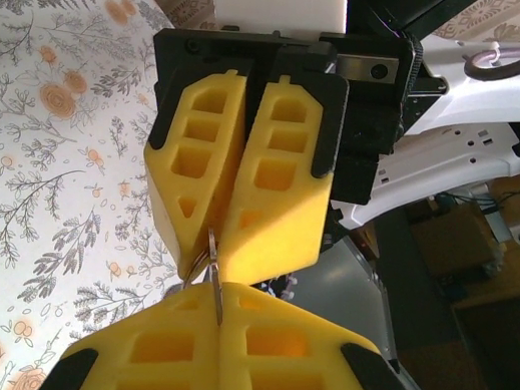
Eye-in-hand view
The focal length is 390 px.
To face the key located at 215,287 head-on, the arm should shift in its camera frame up.
